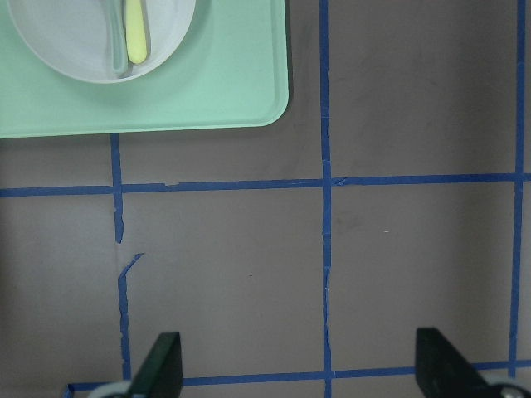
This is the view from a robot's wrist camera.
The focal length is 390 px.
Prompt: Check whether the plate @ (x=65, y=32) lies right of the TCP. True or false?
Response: False

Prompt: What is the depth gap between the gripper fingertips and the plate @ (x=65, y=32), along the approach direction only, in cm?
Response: About 28.7 cm

